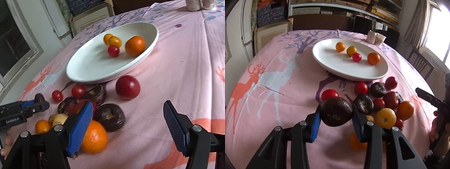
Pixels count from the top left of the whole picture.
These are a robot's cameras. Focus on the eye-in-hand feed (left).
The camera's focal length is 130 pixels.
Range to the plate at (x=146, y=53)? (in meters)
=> 0.228
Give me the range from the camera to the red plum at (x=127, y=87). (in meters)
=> 0.188
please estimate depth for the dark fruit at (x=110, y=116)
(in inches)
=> 6.4
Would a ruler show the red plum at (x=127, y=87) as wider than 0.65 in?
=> Yes.
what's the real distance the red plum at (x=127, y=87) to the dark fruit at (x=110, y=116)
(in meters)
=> 0.050
